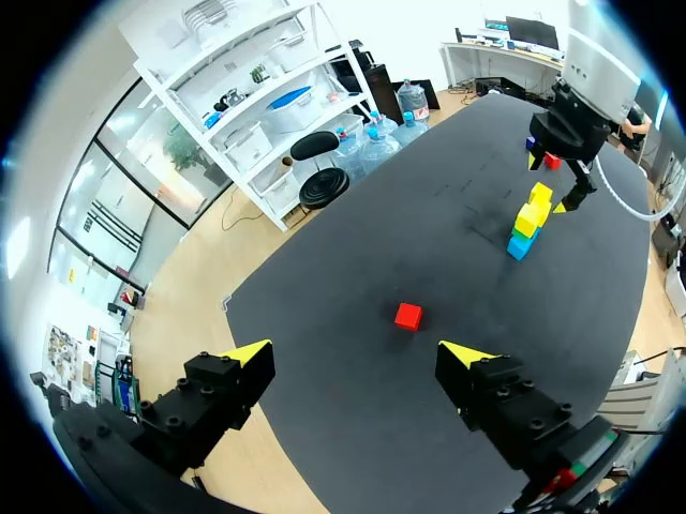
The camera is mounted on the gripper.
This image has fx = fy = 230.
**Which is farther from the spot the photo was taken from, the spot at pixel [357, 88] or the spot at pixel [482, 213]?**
spot at pixel [357, 88]

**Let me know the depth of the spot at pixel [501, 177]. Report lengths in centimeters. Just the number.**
38.3

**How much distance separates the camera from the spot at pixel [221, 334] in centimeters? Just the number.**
147.9

